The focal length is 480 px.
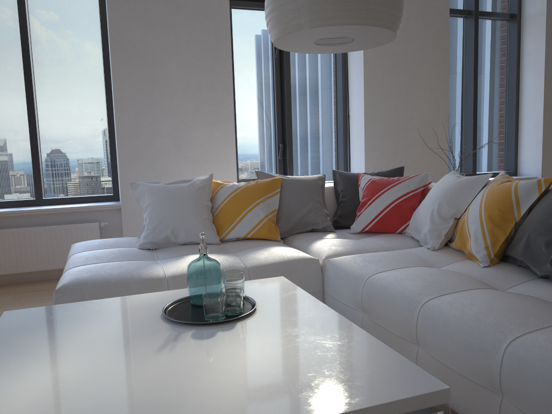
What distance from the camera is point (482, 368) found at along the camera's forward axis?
1503 millimetres

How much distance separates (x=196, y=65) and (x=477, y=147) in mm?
3539

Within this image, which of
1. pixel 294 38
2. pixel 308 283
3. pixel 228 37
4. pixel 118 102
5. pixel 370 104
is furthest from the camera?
pixel 370 104

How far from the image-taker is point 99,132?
429 cm

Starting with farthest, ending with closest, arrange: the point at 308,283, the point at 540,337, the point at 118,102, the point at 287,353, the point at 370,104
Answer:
the point at 370,104 > the point at 118,102 > the point at 308,283 > the point at 540,337 > the point at 287,353

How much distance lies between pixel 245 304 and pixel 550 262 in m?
1.22

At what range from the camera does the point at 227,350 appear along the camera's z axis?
133 centimetres

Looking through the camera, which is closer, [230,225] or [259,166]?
[230,225]

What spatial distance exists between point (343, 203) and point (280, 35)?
169 cm

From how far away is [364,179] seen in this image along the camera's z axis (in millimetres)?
3348

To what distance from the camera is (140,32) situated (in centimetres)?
389

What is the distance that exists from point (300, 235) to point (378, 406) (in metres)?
2.16

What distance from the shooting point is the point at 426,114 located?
4884mm

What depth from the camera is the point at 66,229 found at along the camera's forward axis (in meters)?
3.88

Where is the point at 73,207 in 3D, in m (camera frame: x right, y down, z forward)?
(-1.65, 0.00, 3.90)

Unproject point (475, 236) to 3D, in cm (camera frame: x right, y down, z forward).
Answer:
(96, 14, 229)

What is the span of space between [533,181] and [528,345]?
3.47 ft

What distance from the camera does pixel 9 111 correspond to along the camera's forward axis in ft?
13.2

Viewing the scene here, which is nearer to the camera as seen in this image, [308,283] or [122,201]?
[308,283]

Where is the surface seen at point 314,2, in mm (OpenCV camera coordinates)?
(144, -777, 1815)

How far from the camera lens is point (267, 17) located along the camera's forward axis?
2.03 metres

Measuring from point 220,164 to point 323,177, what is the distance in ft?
3.60

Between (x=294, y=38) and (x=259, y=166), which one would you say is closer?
(x=294, y=38)
